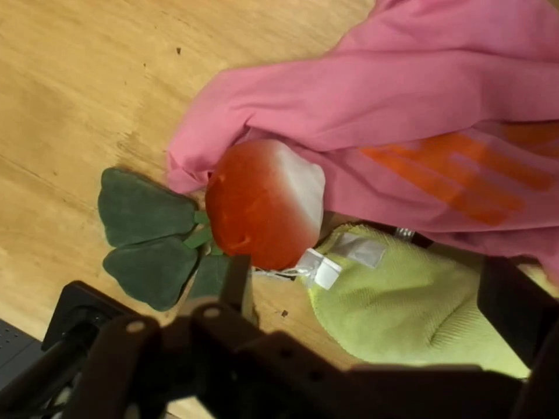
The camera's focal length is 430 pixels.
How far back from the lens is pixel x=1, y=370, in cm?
About 99.7cm.
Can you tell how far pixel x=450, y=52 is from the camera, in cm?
I'd estimate 24.4cm.
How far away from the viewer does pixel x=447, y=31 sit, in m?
Around 0.244m.
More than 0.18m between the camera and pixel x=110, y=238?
Yep.
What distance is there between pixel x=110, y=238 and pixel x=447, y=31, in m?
roughly 0.279m
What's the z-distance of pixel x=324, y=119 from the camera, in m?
0.269m, roughly.
